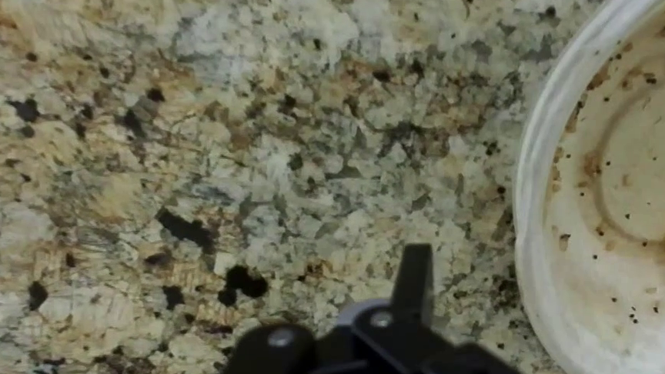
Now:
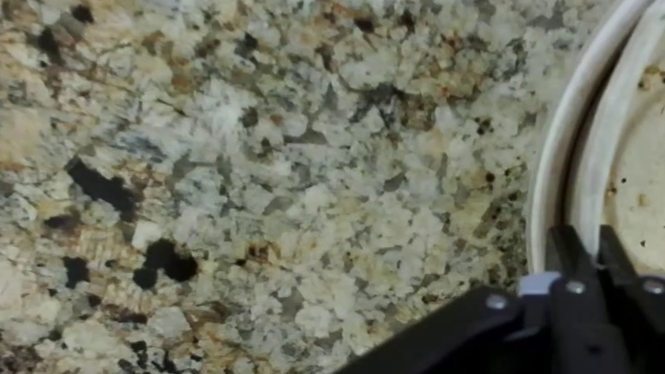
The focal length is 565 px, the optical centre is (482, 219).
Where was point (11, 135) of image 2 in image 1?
[112, 196]
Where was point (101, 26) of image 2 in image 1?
[171, 103]
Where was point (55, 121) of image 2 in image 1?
[144, 182]
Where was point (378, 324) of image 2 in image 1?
hidden
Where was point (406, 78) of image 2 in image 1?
[421, 116]
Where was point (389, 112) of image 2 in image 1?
[409, 145]
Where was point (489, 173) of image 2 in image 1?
[500, 186]
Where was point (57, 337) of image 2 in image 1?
[164, 349]
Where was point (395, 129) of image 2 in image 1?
[417, 158]
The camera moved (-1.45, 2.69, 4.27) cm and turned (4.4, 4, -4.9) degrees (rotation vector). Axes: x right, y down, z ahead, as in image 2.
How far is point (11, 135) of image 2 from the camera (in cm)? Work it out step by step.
In image 1: (112, 196)
Lens distortion: small
Without the rotation = (112, 196) rotated by (-4.4, -4, 4.9) degrees = (56, 205)
Parallax in y = 205 − 135 = 70 px
Pixels from centre = 205 − 219 = -14 px
Depth = (focal length × move down − pixels from centre × move ahead) ÷ parallax = (565 × 2.69 − (-14) × 4.27) ÷ 70 = (1519.85 − (-59.78)) ÷ 70 = 1579.63 ÷ 70 = 22.6 cm
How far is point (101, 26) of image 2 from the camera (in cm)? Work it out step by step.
In image 1: (171, 103)
Lens distortion: small
Without the rotation = (171, 103) rotated by (-4.4, -4, 4.9) degrees = (132, 115)
Parallax in y = 115 − 26 = 89 px
Pixels from centre = 115 − 219 = -104 px
Depth = (focal length × move down − pixels from centre × move ahead) ÷ parallax = (565 × 2.69 − (-104) × 4.27) ÷ 89 = (1519.85 − (-444.08)) ÷ 89 = 1963.93 ÷ 89 = 22.1 cm
